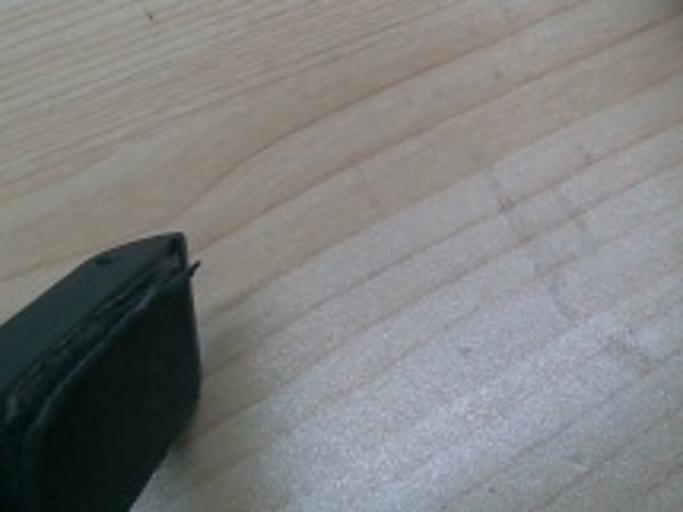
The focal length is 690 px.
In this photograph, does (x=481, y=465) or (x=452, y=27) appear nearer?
(x=481, y=465)

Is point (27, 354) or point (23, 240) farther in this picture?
point (23, 240)

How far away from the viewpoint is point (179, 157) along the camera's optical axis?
125 millimetres

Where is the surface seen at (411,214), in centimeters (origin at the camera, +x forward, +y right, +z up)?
(11.4, 1.2, 0.7)

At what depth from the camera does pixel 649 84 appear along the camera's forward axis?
4.55 inches

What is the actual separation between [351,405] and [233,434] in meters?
0.017

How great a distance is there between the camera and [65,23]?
0.464 feet

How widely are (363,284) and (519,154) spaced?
0.035 metres

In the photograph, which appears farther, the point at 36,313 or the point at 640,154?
the point at 640,154

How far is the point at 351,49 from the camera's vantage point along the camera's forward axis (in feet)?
0.422

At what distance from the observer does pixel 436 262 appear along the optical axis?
110 millimetres

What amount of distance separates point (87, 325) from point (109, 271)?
0.011m

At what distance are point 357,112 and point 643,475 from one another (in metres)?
0.075

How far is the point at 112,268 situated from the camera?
82 mm

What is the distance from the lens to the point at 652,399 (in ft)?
0.314

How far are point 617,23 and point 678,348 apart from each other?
6.2cm

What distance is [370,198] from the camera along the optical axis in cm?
11.6

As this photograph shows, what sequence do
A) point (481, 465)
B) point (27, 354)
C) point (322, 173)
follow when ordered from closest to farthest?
point (27, 354) → point (481, 465) → point (322, 173)

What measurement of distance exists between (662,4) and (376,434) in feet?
0.310

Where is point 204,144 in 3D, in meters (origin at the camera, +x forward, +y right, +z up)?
(0.125, -0.024, 0.020)

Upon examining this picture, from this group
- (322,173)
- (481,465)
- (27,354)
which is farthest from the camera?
(322,173)

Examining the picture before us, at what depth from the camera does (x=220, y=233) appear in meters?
0.118

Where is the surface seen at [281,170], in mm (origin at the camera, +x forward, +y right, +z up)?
(121, -10, 15)
